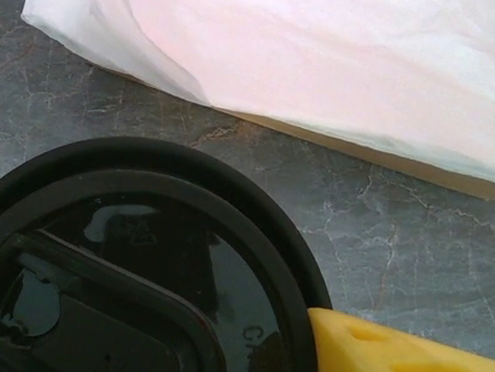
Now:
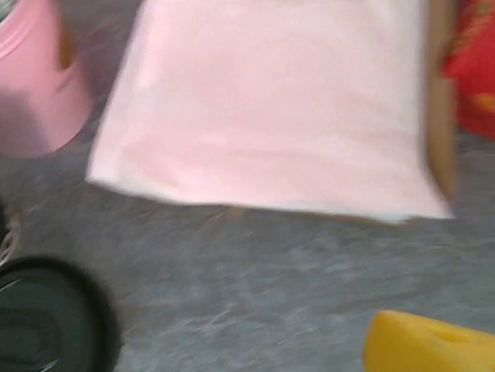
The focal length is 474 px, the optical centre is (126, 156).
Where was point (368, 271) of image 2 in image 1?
[420, 254]
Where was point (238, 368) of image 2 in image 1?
hidden
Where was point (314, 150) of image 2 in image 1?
[418, 56]
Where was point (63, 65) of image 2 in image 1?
out of view
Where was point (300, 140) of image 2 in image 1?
[395, 35]
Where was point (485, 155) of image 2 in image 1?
out of view
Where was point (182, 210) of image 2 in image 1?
[165, 114]
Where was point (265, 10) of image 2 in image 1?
out of view
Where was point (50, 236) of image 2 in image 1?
out of view
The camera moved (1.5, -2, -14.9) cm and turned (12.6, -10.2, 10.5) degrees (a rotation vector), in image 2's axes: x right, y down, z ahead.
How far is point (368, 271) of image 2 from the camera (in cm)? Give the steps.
Match in image 1: (420, 254)
Lens distortion: small
With the camera's turn undone = (420, 254) rotated by (-12.6, 10.2, -10.5) degrees = (607, 315)
Parallax in x = 607 - 368 = 239 px
Pixels from centre = 607 - 126 = 481 px
Depth = (focal length · move right - pixels from centre · move ahead) / parallax = (474 · 1.5 - 481 · (-14.9)) / 239 = (711 - (-7166.9)) / 239 = 7877.9 / 239 = 33.0 cm
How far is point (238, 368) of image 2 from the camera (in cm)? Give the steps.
Match in image 1: hidden, so can't triangulate
Depth by eye ≈ 32.2 cm
